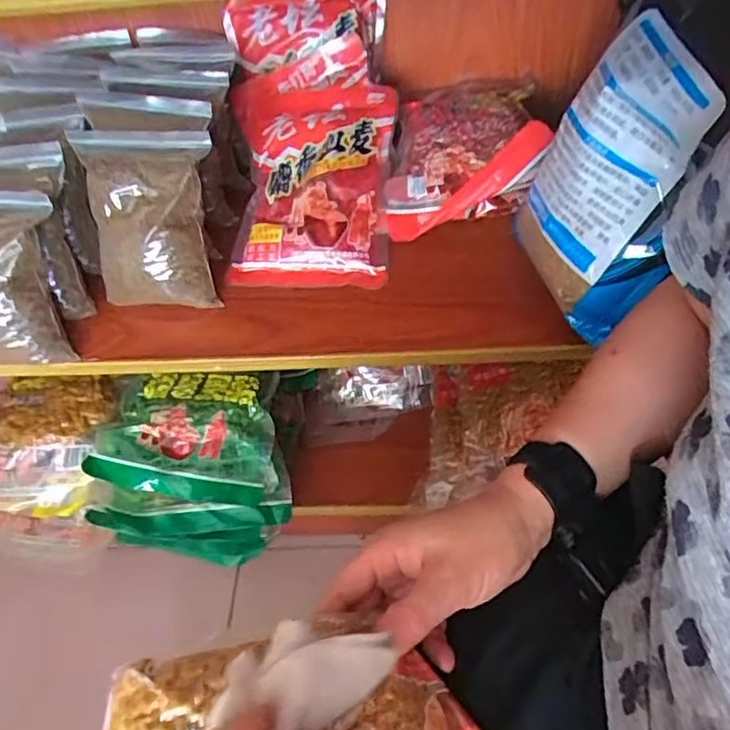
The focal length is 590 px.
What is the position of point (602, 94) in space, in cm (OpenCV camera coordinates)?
(18.3, -20.9, 45.4)

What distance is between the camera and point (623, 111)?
445 mm

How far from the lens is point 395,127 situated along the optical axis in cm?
66.1

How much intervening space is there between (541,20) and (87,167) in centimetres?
53.6

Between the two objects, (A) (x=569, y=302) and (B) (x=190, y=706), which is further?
(A) (x=569, y=302)

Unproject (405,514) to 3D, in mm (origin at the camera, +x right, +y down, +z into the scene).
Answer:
(54, 198, 780)

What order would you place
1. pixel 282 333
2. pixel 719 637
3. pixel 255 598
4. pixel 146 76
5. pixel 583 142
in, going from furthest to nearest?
pixel 255 598 > pixel 146 76 > pixel 282 333 > pixel 583 142 > pixel 719 637

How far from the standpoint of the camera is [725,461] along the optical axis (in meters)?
0.213

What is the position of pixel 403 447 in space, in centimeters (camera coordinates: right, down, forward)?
(5.5, 11.6, 83.2)

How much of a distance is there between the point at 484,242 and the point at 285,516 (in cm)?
38.4

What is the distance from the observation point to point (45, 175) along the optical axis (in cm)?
56.6

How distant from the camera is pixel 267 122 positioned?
0.683 metres

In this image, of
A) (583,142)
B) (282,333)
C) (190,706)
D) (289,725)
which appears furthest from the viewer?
(282,333)

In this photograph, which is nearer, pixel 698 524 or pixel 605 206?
pixel 698 524

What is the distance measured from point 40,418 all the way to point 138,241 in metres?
0.306

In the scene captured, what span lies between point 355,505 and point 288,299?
0.327 metres

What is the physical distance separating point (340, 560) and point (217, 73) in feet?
2.074

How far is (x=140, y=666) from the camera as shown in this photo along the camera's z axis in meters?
0.299

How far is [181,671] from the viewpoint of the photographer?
0.295 meters

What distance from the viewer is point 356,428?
86.5cm

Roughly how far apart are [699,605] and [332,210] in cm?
49.7

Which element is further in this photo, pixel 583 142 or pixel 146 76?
pixel 146 76

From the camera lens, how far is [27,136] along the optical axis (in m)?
0.624
